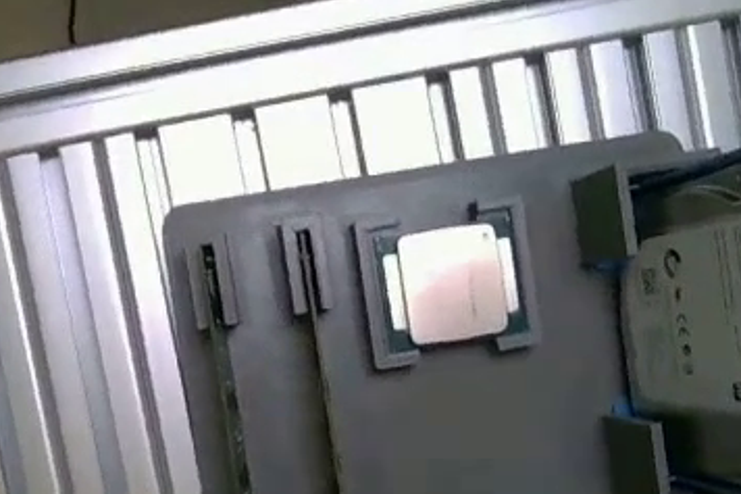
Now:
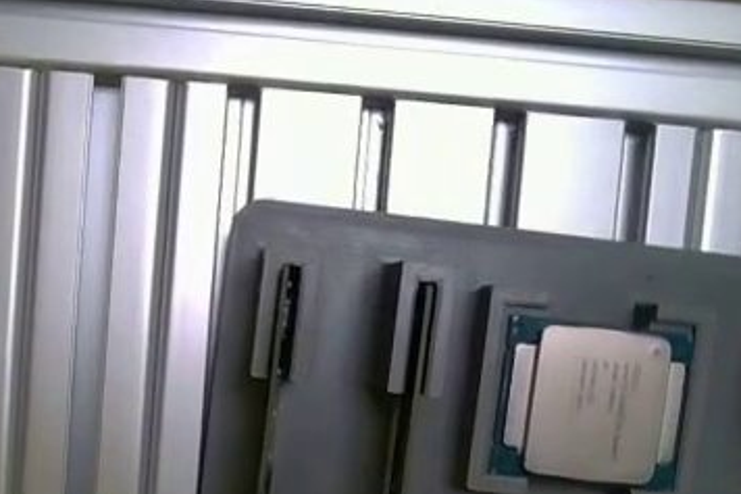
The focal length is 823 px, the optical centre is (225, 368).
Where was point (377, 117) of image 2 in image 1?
[248, 123]
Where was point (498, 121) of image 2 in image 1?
[334, 101]
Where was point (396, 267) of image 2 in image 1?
[281, 227]
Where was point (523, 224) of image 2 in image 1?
[370, 168]
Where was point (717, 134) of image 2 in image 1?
[494, 66]
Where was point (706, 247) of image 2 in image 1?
[510, 146]
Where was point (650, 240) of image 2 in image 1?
[467, 154]
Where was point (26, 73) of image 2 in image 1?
out of view
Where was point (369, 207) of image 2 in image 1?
[259, 189]
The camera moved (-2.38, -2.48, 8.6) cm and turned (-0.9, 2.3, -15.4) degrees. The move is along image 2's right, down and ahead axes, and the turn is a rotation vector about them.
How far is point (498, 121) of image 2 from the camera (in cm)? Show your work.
Match in image 1: (334, 101)
Lens distortion: small
Corrected for the turn = (334, 101) rotated by (0.9, -2.3, 15.4) degrees = (370, 123)
Disparity in x = 370 - 498 = -128 px
Pixels from centre = 370 - 225 = 145 px
Depth = (focal length * move right - pixels from centre * move ahead) / disparity = (823 * (-2.38) - 145 * 8.6) / (-128) = (-1958.74 - 1247) / (-128) = -3205.74 / (-128) = 25.0 cm
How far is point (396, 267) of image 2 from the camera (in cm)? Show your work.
Match in image 1: (281, 227)
Lens distortion: small
Corrected for the turn = (281, 227) rotated by (0.9, -2.3, 15.4) degrees = (286, 230)
Disparity in x = 286 - 396 = -110 px
Pixels from centre = 286 - 225 = 61 px
Depth = (focal length * move right - pixels from centre * move ahead) / disparity = (823 * (-2.38) - 61 * 8.6) / (-110) = (-1958.74 - 524.6) / (-110) = -2483.34 / (-110) = 22.6 cm
